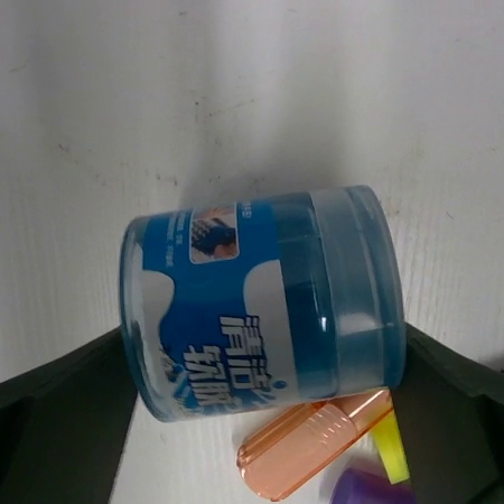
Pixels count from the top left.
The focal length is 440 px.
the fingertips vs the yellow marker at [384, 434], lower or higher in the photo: higher
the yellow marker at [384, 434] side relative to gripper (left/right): right
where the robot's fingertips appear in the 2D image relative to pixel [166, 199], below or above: below
